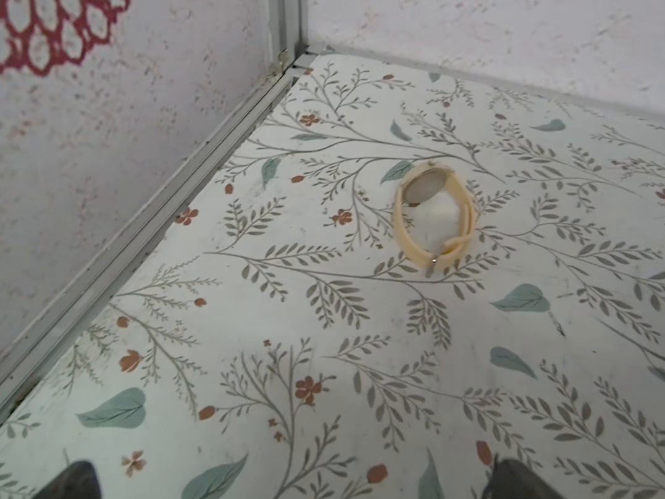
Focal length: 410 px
How far does the point at (62, 385) lie from the point of view of this shot? I need it in cm. -> ~20.7 cm.
How far does the point at (34, 110) lie from the point of view of this shot? I need it in cm. -> ~23.8 cm.
How far does the point at (68, 335) lie from the point of view of this shot? I need it in cm. -> ~23.6 cm.
How far does the point at (627, 435) lie from the point of view of this shot? I need it in cm. -> ~20.3 cm.
How far does the point at (18, 55) lie from the point of view of this shot? I need it in cm. -> ~22.1 cm.
